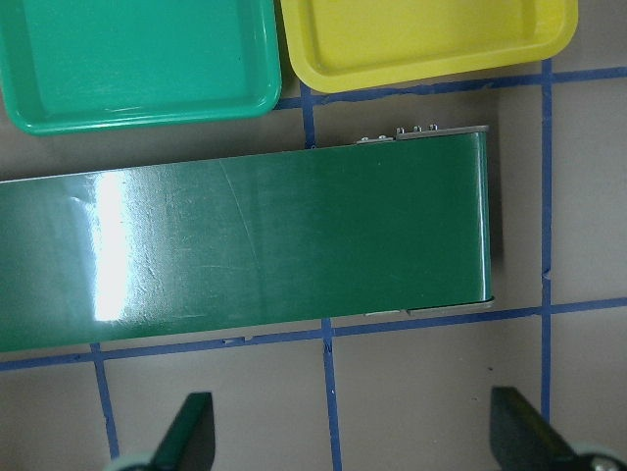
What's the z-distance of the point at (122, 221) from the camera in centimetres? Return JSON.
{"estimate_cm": 39.0}

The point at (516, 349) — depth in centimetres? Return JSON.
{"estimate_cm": 49.9}

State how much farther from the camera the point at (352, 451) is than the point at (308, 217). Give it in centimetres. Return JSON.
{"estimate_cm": 12.3}

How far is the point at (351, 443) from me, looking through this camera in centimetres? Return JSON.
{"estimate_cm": 51.5}

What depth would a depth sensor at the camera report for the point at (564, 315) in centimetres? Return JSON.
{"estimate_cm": 49.4}

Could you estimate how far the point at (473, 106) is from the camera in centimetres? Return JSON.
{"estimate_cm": 44.8}

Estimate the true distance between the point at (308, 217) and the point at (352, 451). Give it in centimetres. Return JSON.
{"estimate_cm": 29.3}

